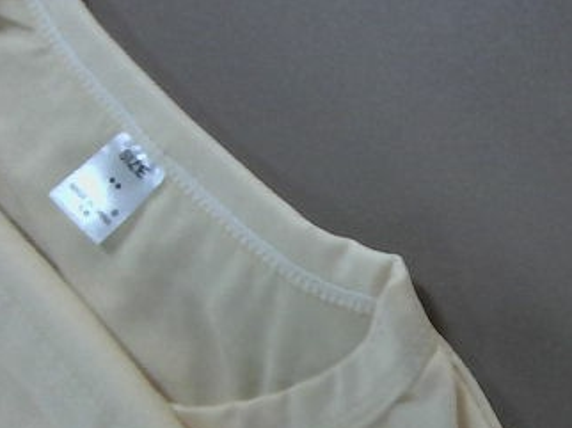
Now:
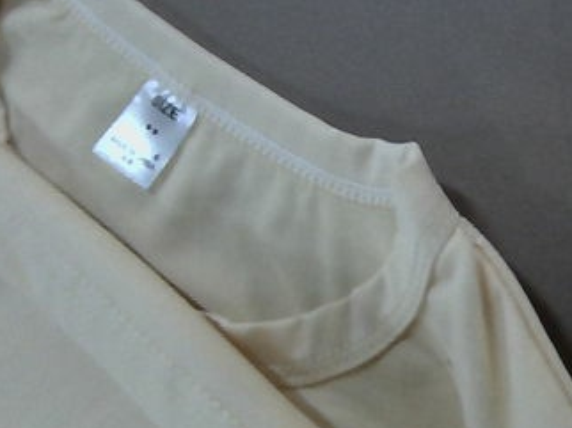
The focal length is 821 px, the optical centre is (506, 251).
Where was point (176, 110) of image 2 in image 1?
[144, 169]
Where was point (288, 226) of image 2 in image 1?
[240, 307]
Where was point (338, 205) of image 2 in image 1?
[295, 295]
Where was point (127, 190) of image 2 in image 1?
[78, 240]
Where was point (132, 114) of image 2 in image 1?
[97, 164]
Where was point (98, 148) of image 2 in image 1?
[55, 192]
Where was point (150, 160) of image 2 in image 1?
[107, 214]
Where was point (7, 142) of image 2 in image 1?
out of view
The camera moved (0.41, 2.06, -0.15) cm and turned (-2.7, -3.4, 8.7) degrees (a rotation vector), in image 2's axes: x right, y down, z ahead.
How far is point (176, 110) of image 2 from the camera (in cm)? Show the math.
In image 1: (144, 169)
Lens distortion: small
With the camera's turn undone = (144, 169) rotated by (2.7, 3.4, -8.7) degrees = (188, 183)
Disparity in y = 183 - 110 = 73 px
Pixels from centre = 183 - 251 = -68 px
Depth = (focal length * move down - pixels from centre * move ahead) / disparity = (821 * 2.06 - (-68) * (-0.15)) / 73 = (1691.26 - 10.2) / 73 = 1681.06 / 73 = 23.0 cm
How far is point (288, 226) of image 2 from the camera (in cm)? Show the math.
In image 1: (240, 307)
Lens distortion: small
With the camera's turn undone = (240, 307) rotated by (2.7, 3.4, -8.7) degrees = (302, 303)
Disparity in y = 303 - 226 = 77 px
Pixels from centre = 303 - 251 = 52 px
Depth = (focal length * move down - pixels from centre * move ahead) / disparity = (821 * 2.06 - 52 * (-0.15)) / 77 = (1691.26 - (-7.8)) / 77 = 1699.06 / 77 = 22.1 cm
